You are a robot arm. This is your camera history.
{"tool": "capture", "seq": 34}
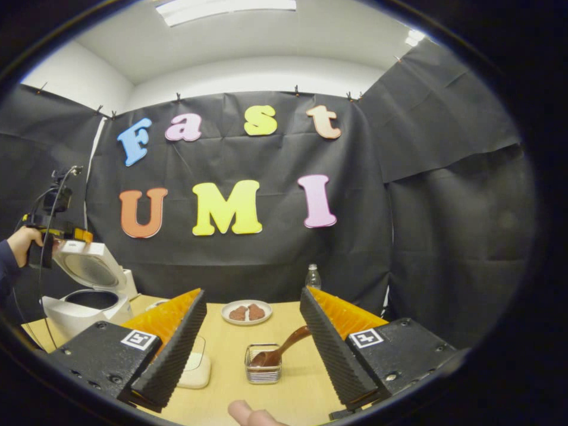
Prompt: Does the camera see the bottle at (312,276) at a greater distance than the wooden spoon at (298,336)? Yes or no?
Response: yes

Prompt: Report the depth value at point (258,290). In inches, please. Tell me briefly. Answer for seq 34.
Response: 34.3in or so.

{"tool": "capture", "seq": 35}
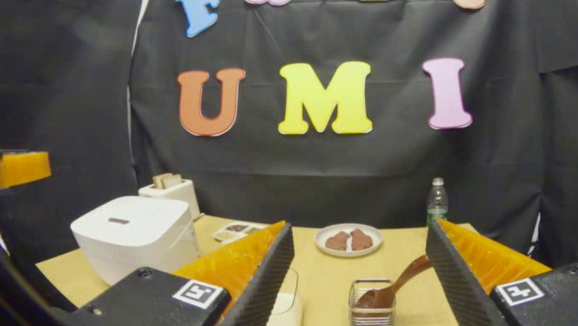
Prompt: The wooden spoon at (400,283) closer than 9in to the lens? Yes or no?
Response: no

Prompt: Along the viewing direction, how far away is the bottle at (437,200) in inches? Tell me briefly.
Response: Roughly 26.8in from the viewpoint.

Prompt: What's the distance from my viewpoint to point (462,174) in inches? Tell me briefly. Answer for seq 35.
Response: 33.5in or so.

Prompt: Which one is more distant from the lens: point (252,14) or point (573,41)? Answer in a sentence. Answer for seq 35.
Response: That would be point (252,14).

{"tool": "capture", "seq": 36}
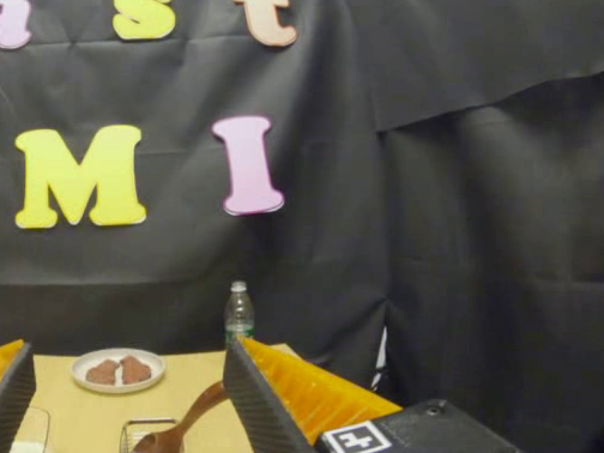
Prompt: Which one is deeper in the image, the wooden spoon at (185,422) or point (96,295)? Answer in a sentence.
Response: It's point (96,295).

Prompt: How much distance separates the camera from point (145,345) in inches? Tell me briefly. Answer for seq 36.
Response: Depth: 36.5in.

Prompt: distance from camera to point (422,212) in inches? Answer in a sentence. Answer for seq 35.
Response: Its depth is about 35.9in.

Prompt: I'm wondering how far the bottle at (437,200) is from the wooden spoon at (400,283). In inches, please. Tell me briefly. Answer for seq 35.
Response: Roughly 15.9in.

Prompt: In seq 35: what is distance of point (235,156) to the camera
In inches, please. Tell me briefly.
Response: About 41.6in.

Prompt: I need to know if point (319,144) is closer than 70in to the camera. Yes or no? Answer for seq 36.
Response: yes

